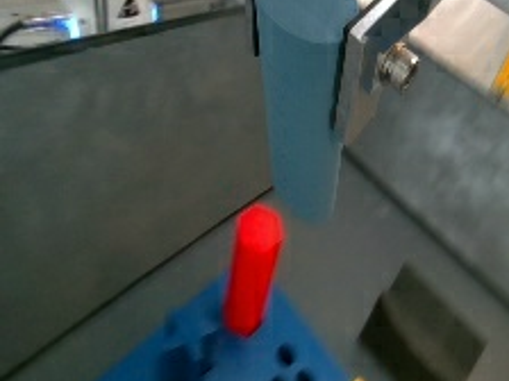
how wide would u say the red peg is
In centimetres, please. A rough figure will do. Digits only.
4
